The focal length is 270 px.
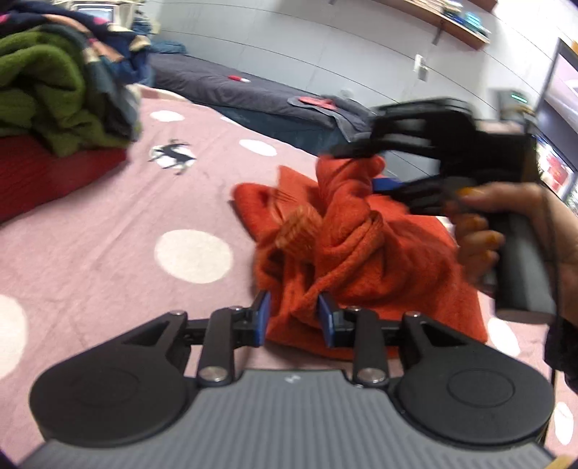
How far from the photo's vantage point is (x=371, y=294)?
0.543 ft

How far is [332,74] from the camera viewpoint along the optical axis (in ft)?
4.633

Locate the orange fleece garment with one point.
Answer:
(361,252)

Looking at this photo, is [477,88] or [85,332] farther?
[477,88]

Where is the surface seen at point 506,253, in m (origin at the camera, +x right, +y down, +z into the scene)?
(0.144, 0.015, 0.136)

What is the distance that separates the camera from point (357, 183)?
20.9 centimetres

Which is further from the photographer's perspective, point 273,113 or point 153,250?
point 273,113

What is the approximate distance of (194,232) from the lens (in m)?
0.238

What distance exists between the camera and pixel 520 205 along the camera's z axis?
133mm

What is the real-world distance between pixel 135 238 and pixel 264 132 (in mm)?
866

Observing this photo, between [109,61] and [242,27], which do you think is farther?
[242,27]

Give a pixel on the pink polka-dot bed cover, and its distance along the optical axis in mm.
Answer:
(108, 231), 195 mm

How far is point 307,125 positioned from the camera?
910 mm

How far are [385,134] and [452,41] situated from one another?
1.547 m

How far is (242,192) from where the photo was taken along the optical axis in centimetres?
29.5

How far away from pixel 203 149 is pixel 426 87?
1.409 m

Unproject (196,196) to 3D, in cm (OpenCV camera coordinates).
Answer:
(-10.6, -4.0, 28.8)

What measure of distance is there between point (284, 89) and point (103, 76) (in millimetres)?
1198

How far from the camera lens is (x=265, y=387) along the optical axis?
5.6cm
